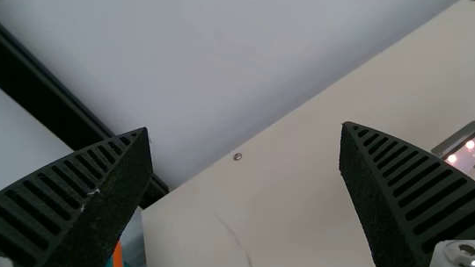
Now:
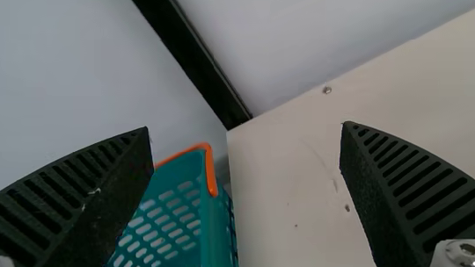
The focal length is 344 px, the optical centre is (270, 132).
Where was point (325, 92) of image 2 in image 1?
[235, 159]
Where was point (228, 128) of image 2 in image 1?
[143, 207]
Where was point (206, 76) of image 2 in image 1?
hidden
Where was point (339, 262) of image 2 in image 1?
out of view
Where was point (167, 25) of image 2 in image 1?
[56, 118]
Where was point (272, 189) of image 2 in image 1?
out of view
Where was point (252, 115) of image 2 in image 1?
[167, 189]
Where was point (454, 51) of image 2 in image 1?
[346, 108]
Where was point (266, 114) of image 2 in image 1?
[181, 188]
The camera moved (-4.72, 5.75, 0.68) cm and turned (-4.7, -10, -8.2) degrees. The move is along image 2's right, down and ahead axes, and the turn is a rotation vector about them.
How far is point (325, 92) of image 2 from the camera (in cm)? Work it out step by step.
Match in image 1: (235, 159)
Lens distortion: small
Corrected for the turn = (235, 159) rotated by (4.7, 10, 8.2) degrees = (294, 130)
Parallax in y = 130 − 92 = 38 px
Pixels from centre = 130 − 132 = -2 px
Depth = (focal length × move down − pixels from centre × move ahead) / parallax = (344 × 5.75 − (-2) × 0.68) / 38 = (1978 − (-1.36)) / 38 = 1979.36 / 38 = 52.1 cm
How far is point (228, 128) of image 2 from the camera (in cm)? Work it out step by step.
Match in image 1: (143, 207)
Lens distortion: small
Corrected for the turn = (143, 207) rotated by (4.7, 10, 8.2) degrees = (202, 162)
Parallax in y = 162 − 128 = 34 px
Pixels from centre = 162 − 132 = 30 px
Depth = (focal length × move down − pixels from centre × move ahead) / parallax = (344 × 5.75 − 30 × 0.68) / 34 = (1978 − 20.4) / 34 = 1957.6 / 34 = 57.6 cm
